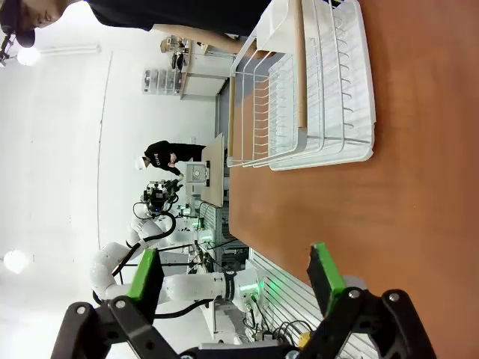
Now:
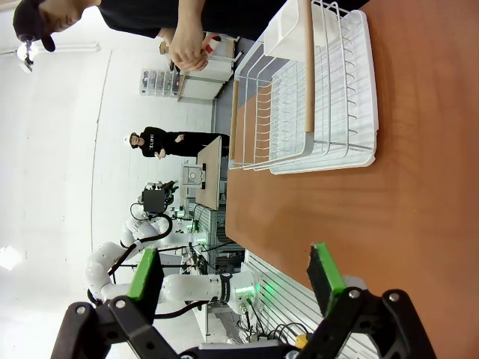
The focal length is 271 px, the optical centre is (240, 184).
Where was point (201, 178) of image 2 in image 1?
[205, 175]
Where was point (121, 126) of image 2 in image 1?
[125, 127]
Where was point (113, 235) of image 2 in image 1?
[120, 235]
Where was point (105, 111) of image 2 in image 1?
[108, 111]
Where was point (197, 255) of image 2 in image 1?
[204, 253]
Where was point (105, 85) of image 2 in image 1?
[107, 86]
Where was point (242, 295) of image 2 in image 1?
[246, 293]
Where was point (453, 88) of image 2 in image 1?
[451, 76]
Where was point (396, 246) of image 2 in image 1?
[396, 243]
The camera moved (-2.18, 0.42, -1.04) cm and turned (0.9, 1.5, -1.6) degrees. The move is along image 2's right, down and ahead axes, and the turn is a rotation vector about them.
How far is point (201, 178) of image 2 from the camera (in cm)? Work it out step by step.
Match in image 1: (205, 175)
Lens distortion: small
Without the rotation = (205, 175) rotated by (-0.9, -1.5, 1.6) degrees = (198, 178)
Shift in x = 198 − 201 = -3 px, too small to triangulate
Depth by eye ≈ 257.8 cm
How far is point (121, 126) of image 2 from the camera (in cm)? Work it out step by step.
Match in image 1: (125, 127)
Lens distortion: too large to triangulate
Depth by eye ≈ 348.5 cm
